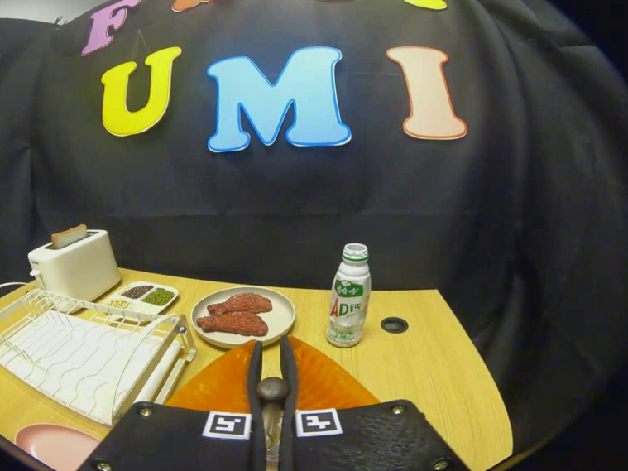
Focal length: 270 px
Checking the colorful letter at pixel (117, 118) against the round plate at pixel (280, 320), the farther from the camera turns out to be the colorful letter.
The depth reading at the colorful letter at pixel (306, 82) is 21.8 in.
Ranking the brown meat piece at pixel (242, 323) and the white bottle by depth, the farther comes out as the brown meat piece.
